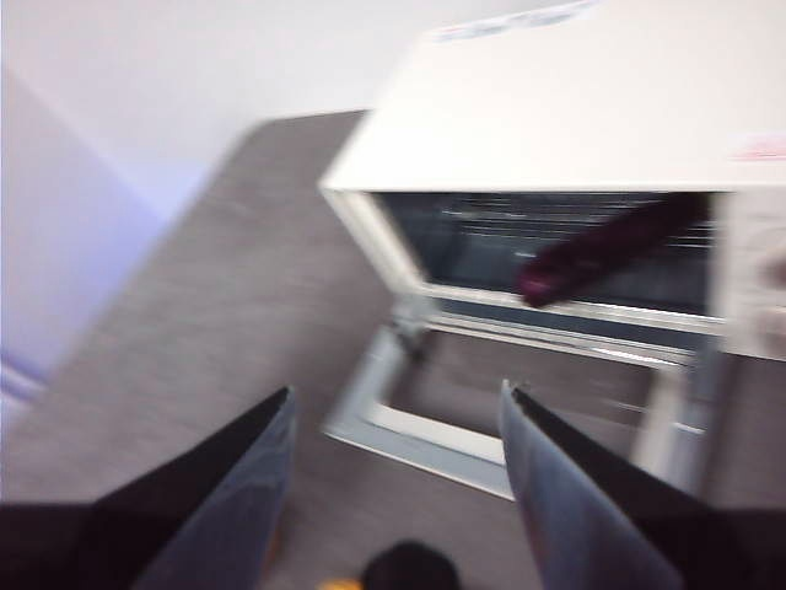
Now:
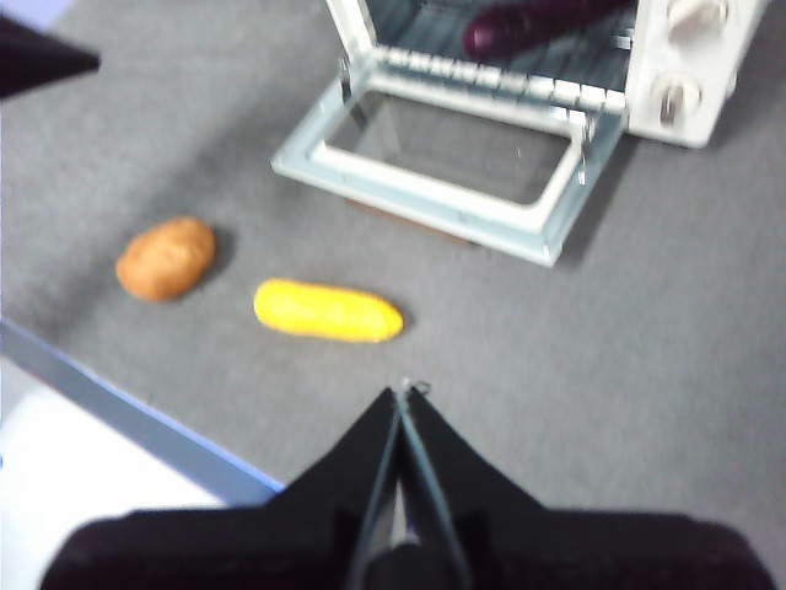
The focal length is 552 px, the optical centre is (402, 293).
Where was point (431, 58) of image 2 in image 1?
[487, 293]
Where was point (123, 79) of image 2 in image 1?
[185, 334]
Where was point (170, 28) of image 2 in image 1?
[228, 278]
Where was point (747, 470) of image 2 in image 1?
out of view
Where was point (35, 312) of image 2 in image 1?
out of view
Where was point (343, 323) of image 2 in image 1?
out of view
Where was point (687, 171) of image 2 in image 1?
out of view
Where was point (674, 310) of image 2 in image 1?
out of view
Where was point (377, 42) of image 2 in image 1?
[428, 278]
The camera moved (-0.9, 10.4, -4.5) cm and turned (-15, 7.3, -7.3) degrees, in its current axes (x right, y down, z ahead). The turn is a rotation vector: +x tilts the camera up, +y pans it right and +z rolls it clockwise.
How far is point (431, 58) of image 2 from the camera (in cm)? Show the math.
In image 1: (487, 293)
Lens distortion: small
With the camera's turn undone = (487, 293) rotated by (15, -7.3, 7.3) degrees = (426, 153)
Parallax in y = 153 - 58 = 95 px
Pixels from centre = 153 - 293 = -140 px
Depth = (focal length * move down - pixels from centre * move ahead) / parallax = (552 * 10.4 - (-140) * (-4.5)) / 95 = (5740.8 - 630) / 95 = 5110.8 / 95 = 53.8 cm
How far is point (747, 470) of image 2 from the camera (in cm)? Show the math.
In image 1: out of view, so can't triangulate
Estimated depth: about 37.8 cm
